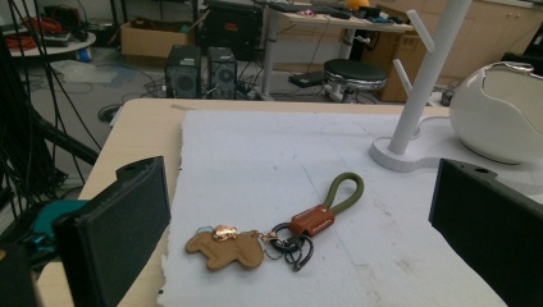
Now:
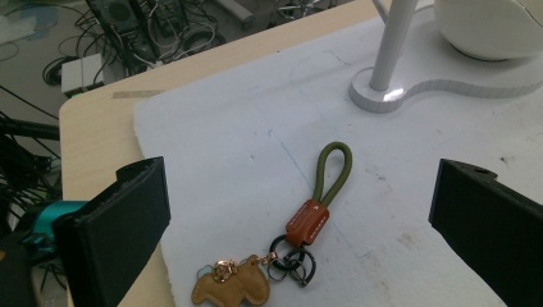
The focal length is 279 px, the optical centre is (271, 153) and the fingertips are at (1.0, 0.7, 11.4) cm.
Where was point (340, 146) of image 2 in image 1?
[354, 177]
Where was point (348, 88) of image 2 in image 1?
[369, 148]
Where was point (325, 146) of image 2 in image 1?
[341, 174]
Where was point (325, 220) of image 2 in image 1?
[330, 224]
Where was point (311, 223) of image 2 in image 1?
[316, 220]
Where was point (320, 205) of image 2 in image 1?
[328, 210]
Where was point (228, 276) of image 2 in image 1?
[226, 239]
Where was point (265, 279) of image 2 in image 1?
[261, 250]
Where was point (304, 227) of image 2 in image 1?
[308, 221]
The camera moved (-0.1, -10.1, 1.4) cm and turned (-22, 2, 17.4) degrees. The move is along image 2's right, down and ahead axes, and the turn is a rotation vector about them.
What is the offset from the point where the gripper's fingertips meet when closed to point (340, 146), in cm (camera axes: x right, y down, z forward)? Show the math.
Match in image 1: (354, 177)
Lens distortion: small
Without the rotation = (354, 177) rotated by (22, -2, -17.4) degrees = (335, 43)
Parallax in y = 43 - 146 = -103 px
Pixels from centre = 43 - 153 = -110 px
Depth = (focal length · move down - pixels from centre · move ahead) / parallax = (279 · (-10.1) - (-110) · 1.4) / (-103) = (-2817.9 - (-154)) / (-103) = -2663.9 / (-103) = 25.9 cm
Right of the camera = (x - centre x) · depth / focal length = (340 - 271) · 25.9 / 279 = 6.4 cm
Down from the camera = (y - centre y) · depth / focal length = (146 - 153) · 25.9 / 279 = -0.6 cm
From the fingertips = (right, down, depth) - fingertips = (6.4, -0.6, 25.9) - (1.0, 0.7, 11.4) = (5.4, -1.3, 14.5) cm
Would closing now pinch that exact spot? no
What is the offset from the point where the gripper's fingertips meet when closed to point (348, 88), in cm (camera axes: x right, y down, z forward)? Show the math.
Match in image 1: (369, 148)
Lens distortion: small
Without the rotation = (369, 148) rotated by (22, -2, -17.4) degrees = (344, 5)
Parallax in y = 5 - 88 = -83 px
Pixels from centre = 5 - 153 = -148 px
Depth = (focal length · move down - pixels from centre · move ahead) / parallax = (279 · (-10.1) - (-148) · 1.4) / (-83) = (-2817.9 - (-207.2)) / (-83) = -2610.7 / (-83) = 31.5 cm
Right of the camera = (x - centre x) · depth / focal length = (348 - 271) · 31.5 / 279 = 8.7 cm
Down from the camera = (y - centre y) · depth / focal length = (88 - 153) · 31.5 / 279 = -7.3 cm
From the fingertips = (right, down, depth) - fingertips = (8.7, -7.3, 31.5) - (1.0, 0.7, 11.4) = (7.7, -8.0, 20.1) cm
Would closing now pinch that exact spot? no
